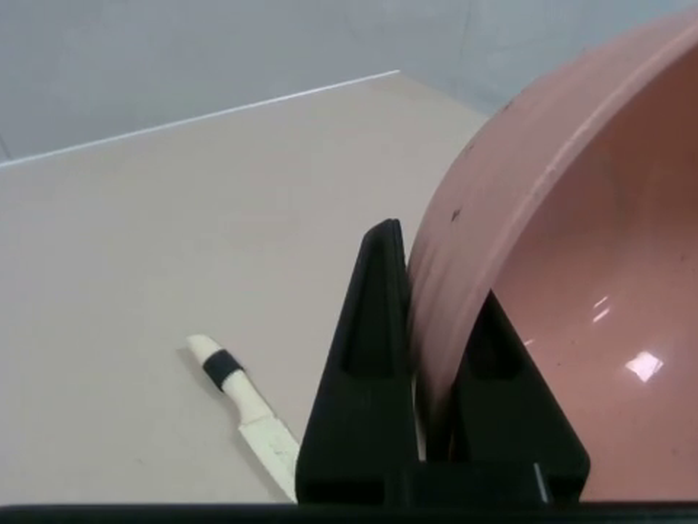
What's the length of the vector from the white utensil handle at pixel column 243, row 409 to pixel column 567, row 106, in cm? 32.5 centimetres
how far is it pixel column 498, row 88 to pixel column 377, row 479
[cm] 116.5 centimetres
I want to know how far pixel column 157, row 140 is from pixel column 213, row 495. [cm] 49.4 centimetres
Compare the white utensil handle at pixel column 243, row 409 with pixel column 364, row 191: which one is closer to the camera? the white utensil handle at pixel column 243, row 409
need distance pixel column 364, row 191 to pixel column 412, row 320
[cm] 52.3 centimetres
